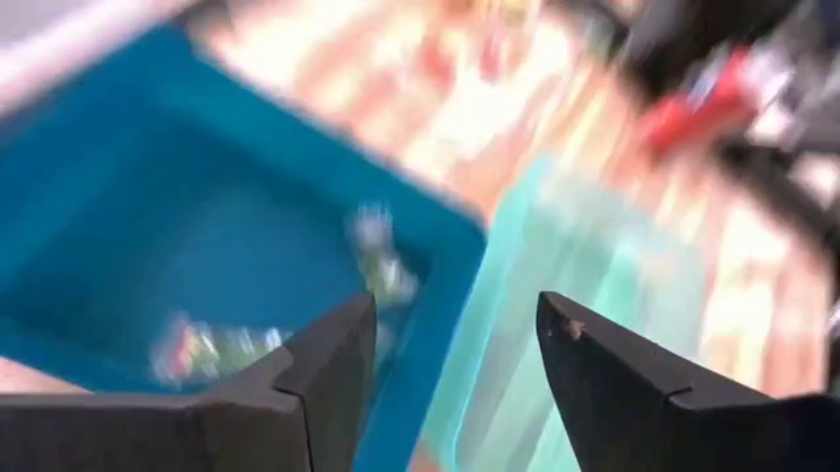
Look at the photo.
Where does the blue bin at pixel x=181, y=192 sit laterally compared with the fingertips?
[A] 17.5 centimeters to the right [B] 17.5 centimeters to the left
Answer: B
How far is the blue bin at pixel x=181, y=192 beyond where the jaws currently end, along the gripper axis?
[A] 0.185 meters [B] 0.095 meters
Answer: A
